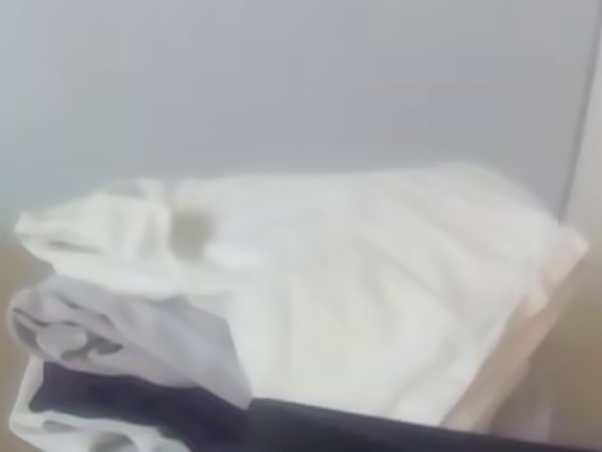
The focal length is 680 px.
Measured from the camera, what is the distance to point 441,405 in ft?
0.912

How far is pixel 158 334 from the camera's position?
1.093 ft

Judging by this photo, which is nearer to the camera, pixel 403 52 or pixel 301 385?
pixel 301 385

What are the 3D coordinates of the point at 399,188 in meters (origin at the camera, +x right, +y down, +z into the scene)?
(0.056, -0.020, 0.376)

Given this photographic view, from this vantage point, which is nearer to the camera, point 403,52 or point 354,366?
point 354,366

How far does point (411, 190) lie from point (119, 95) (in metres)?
0.424

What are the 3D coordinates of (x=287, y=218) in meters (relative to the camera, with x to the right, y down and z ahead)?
(-0.007, -0.004, 0.352)

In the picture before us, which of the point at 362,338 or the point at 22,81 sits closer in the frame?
the point at 362,338

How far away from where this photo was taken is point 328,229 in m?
0.338

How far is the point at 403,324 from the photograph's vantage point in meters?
0.300

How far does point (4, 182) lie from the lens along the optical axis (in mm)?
698

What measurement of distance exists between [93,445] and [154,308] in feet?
0.251

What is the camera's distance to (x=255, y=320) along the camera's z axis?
304 millimetres

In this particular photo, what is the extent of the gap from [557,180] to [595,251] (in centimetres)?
10.3

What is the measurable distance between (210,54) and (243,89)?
53 mm

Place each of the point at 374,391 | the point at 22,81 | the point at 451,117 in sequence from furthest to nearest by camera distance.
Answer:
1. the point at 451,117
2. the point at 22,81
3. the point at 374,391

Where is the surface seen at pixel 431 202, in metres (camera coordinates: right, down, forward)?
(0.072, -0.013, 0.366)

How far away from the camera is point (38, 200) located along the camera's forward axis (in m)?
0.714

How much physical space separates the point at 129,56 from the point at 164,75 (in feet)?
0.141

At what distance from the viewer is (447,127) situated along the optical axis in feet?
2.586

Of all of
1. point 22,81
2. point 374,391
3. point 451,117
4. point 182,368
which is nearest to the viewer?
point 374,391

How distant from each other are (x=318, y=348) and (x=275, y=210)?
0.095m

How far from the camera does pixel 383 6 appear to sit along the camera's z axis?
28.47 inches
